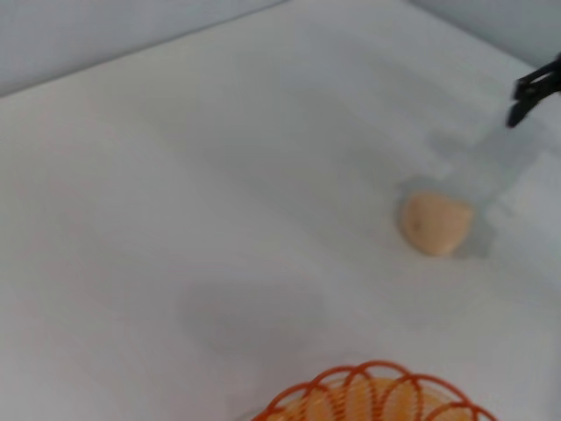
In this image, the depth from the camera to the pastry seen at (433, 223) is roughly 46.9 cm.
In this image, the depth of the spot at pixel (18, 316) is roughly 33.0 cm.
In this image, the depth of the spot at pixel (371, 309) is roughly 41.7 cm.
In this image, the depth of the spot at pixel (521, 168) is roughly 64.1 cm.
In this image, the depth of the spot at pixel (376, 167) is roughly 55.5 cm.
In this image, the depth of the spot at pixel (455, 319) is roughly 43.5 cm.
